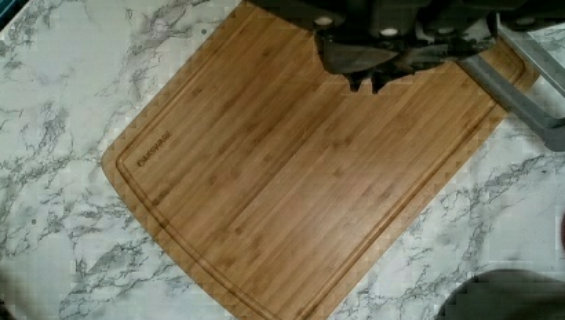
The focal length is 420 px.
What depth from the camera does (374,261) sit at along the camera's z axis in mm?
437

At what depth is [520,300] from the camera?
13.17 inches

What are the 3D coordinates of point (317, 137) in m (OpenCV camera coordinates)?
(0.037, -0.024, 0.448)

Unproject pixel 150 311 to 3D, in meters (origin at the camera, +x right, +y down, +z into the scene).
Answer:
(-0.139, 0.160, 0.456)

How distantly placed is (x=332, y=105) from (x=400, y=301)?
0.216m

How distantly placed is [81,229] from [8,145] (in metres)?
0.132

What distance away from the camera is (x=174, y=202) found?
461mm

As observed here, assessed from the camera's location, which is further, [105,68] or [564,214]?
[105,68]

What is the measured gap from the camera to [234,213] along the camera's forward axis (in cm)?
45.3

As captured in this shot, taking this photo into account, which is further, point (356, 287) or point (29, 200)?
point (29, 200)

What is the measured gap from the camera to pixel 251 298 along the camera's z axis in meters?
0.446

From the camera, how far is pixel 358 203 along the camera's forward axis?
43.9 centimetres

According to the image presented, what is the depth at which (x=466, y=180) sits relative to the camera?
17.48 inches

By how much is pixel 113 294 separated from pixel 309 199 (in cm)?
23.2

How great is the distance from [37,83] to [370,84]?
1.234ft

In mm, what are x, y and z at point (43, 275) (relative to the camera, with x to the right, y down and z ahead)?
(-261, 126, 472)

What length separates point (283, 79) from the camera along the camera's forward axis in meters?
0.459

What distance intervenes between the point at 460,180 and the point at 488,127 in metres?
0.060

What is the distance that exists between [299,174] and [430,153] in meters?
0.136

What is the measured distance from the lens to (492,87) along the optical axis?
16.41 inches

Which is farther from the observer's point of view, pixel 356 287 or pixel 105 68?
pixel 105 68
